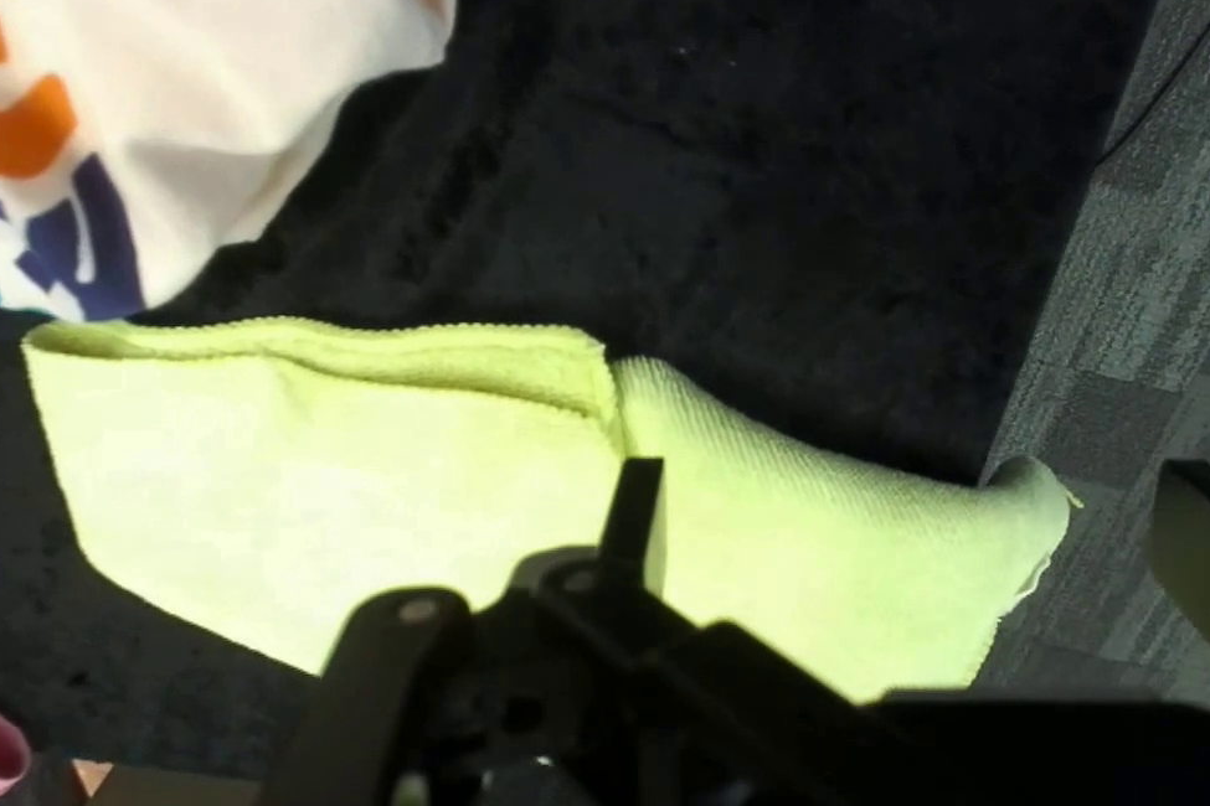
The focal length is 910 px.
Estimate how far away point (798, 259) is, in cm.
22.6
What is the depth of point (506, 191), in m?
0.216
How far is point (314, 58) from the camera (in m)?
0.140
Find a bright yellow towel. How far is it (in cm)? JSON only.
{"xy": [304, 463], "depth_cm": 23.1}
